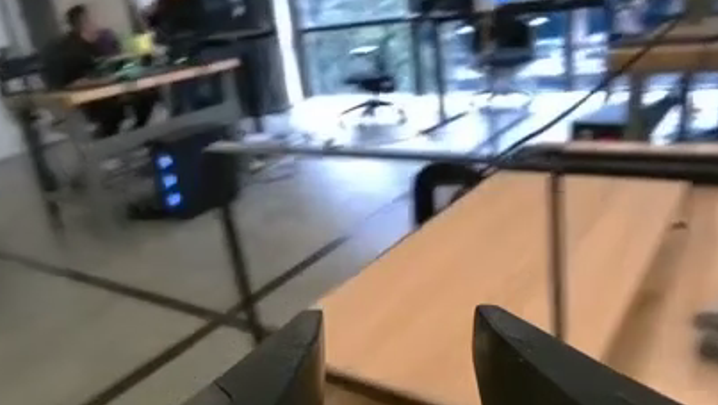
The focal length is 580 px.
pixel column 348, row 77 vs pixel column 175, row 273, which is further away

pixel column 348, row 77

Out of pixel column 211, row 56 and pixel column 214, row 248, which one is the farther away?

pixel column 211, row 56

i need the depth for pixel column 647, row 52
No need to be exact. Write numbers in words.

one hundred eighty-one centimetres

How far off is pixel column 628, row 16 from whoever took this picture? No need to be exact. Write numbers in words.

three hundred sixty-eight centimetres

Give the depth of pixel column 132, row 91 relative to the camera. No need to be exact. Write numbers in words.

three hundred forty-three centimetres

Estimate how far pixel column 211, row 56 lies from pixel column 628, row 16 in the physical scene. No need to be exact. Write numbers in words.

two hundred sixty-three centimetres

Q: distance between pixel column 214, row 248 and pixel column 132, row 91? No need to be exact. Write numbers in words.

one hundred seventeen centimetres

how far is pixel column 348, row 77 from pixel column 175, row 273 in real life
No need to be exact. Write numbers in words.

three hundred five centimetres

